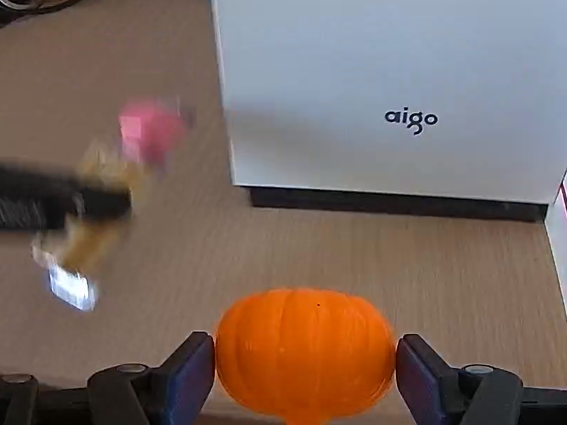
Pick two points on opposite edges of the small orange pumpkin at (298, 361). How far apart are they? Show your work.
Real span ≈ 3.6 cm
Opposite edges: (262, 413), (346, 295)
Span in the image = √((346 − 262)² + (413 − 295)²) = 145 px
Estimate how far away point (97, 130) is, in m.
0.437
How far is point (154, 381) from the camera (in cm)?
9.7
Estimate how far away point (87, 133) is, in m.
0.433
